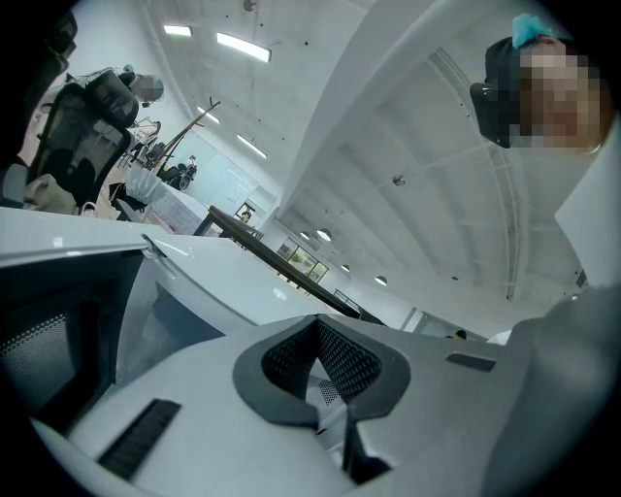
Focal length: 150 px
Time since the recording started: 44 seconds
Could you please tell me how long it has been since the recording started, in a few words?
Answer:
44 seconds
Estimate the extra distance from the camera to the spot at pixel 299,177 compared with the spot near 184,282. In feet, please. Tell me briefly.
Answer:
The spot at pixel 299,177 is 7.2 ft farther back.
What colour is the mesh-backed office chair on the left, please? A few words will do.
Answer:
Black
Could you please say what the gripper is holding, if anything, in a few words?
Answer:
Nothing, it's empty
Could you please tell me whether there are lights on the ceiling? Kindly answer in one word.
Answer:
Yes
